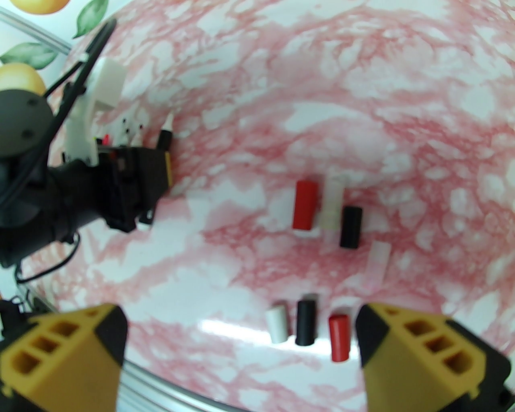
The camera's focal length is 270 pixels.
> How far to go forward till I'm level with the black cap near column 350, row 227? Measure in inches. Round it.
4 in
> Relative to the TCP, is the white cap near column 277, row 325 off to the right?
yep
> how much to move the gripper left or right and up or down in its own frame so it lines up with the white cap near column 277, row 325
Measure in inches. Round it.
1 in to the right, 4 in down
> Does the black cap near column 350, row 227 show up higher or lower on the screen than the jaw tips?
higher
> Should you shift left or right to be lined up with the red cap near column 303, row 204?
right
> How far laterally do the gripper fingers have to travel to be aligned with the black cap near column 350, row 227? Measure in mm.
76 mm to the right
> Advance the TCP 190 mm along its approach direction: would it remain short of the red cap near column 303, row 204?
nope
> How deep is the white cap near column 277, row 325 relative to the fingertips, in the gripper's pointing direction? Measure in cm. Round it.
6 cm
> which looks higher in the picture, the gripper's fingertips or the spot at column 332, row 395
the gripper's fingertips
